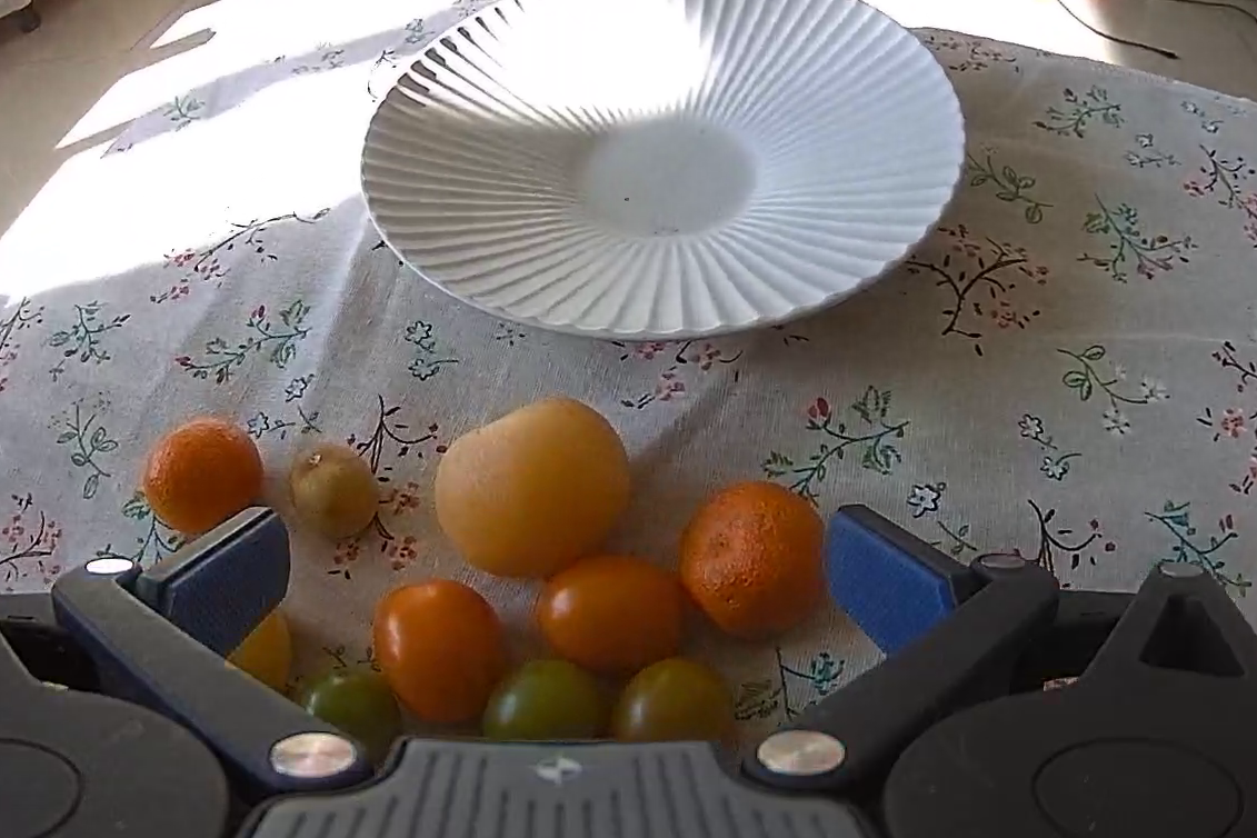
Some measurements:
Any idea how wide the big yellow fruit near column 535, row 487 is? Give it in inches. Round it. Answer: about 2 inches
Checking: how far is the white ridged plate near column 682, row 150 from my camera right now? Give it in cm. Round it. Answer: about 31 centimetres
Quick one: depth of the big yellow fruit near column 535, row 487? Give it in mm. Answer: about 192 millimetres
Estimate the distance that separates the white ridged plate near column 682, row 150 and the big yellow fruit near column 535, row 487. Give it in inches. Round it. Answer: about 6 inches
